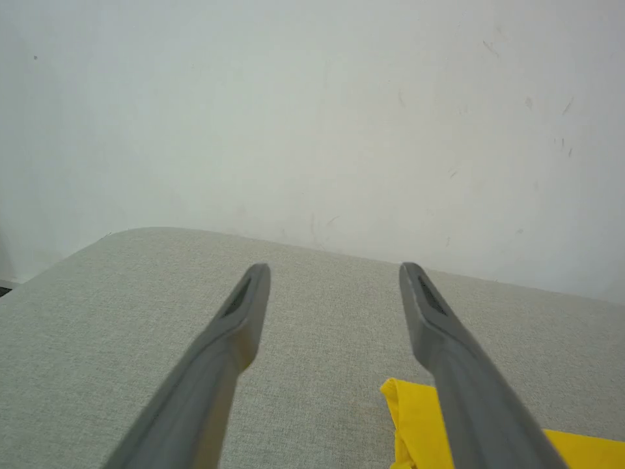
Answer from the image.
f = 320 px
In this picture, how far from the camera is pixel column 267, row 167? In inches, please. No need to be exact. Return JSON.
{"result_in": 23}
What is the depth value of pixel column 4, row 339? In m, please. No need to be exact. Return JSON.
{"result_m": 0.29}
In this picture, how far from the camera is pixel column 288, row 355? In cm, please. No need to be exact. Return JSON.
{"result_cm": 28}
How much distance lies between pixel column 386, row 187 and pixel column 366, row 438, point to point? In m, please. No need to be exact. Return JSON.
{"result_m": 0.43}
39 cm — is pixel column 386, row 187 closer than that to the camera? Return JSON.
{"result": false}
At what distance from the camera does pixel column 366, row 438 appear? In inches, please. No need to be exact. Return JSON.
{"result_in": 9}
